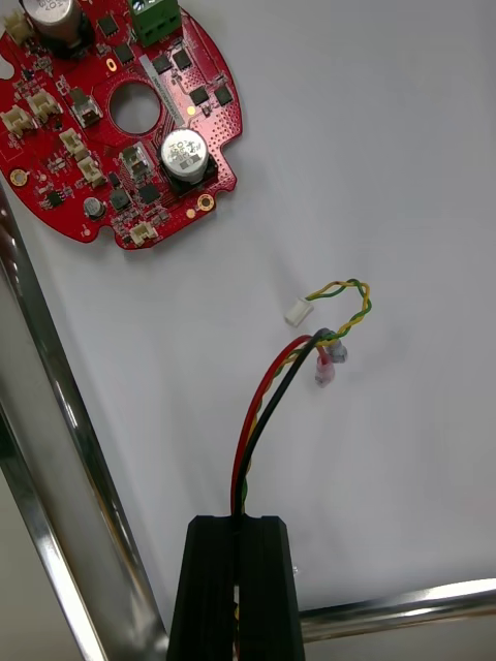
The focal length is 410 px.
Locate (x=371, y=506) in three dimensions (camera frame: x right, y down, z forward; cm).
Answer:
(5.8, 7.8, 17.9)

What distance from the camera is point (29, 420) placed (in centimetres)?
16.0

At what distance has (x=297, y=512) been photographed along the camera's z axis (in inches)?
7.18

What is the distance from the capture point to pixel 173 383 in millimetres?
175

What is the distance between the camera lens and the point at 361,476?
0.176 m

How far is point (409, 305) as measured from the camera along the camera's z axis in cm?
16.0

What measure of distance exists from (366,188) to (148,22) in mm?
96

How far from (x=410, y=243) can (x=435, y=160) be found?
3.1 cm

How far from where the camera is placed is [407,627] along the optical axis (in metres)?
0.182

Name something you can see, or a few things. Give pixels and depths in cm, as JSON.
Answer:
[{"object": "circuit board", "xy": [113, 113], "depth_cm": 15.0}]

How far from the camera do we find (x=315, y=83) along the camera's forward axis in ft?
0.483

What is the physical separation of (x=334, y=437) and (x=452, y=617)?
0.099 m

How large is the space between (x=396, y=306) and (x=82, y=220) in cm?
12.5

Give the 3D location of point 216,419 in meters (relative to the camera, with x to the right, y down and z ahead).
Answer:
(-0.010, 0.039, 0.177)

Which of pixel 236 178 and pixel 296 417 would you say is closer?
pixel 236 178

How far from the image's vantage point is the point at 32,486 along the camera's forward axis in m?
0.158

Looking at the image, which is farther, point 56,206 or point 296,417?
point 296,417
